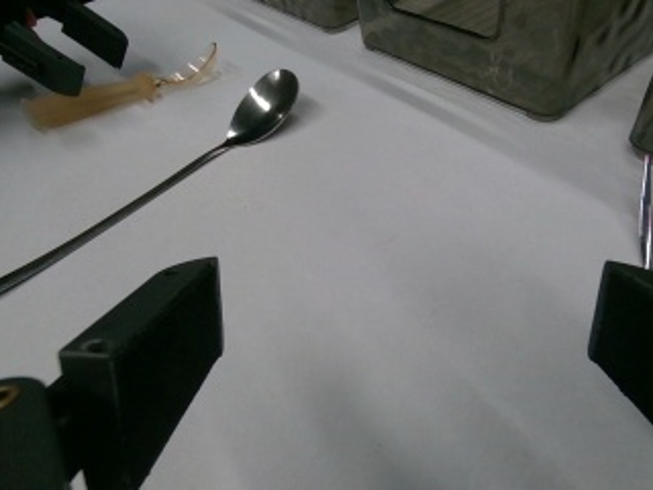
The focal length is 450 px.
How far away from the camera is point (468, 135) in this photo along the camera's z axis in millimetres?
211

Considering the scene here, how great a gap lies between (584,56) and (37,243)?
26.9 cm

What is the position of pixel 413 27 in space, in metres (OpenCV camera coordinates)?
(0.049, -0.121, 0.243)

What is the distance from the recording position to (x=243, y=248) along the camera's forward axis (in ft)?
0.632

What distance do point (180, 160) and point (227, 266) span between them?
0.295ft

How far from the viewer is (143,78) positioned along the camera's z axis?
12.00 inches

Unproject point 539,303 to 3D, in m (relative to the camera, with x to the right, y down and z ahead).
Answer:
(0.072, 0.020, 0.144)

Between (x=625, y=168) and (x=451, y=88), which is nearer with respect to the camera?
(x=625, y=168)

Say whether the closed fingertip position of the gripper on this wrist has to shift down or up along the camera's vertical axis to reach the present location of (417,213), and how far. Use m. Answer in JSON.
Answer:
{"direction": "up", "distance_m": 0.020}

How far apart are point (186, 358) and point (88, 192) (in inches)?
8.04

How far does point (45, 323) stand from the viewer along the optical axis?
0.188 meters

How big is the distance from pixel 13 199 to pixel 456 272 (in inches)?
9.51

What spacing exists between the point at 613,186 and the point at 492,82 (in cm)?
8.2

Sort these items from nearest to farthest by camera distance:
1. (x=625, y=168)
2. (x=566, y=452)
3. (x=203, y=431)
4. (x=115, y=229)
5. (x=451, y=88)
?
(x=566, y=452), (x=203, y=431), (x=625, y=168), (x=115, y=229), (x=451, y=88)

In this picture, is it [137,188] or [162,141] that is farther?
[162,141]

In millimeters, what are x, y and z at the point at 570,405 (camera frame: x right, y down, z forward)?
(70, 46, 122)

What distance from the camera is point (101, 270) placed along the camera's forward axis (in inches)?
7.98

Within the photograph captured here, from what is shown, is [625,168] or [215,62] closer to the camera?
[625,168]

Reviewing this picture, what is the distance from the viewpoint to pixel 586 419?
0.118m

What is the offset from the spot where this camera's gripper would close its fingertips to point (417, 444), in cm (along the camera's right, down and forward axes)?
(0.8, 5.0, 1.4)

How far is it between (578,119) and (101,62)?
352 millimetres

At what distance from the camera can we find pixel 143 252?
8.06 inches

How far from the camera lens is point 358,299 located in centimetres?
16.3

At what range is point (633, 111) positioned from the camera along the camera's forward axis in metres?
0.196

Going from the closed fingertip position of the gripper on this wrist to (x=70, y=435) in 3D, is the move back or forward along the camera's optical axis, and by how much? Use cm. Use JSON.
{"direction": "back", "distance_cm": 5.2}

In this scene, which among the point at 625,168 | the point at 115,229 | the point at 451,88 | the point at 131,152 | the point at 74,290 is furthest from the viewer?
the point at 131,152

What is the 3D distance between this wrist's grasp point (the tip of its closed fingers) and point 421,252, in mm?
62
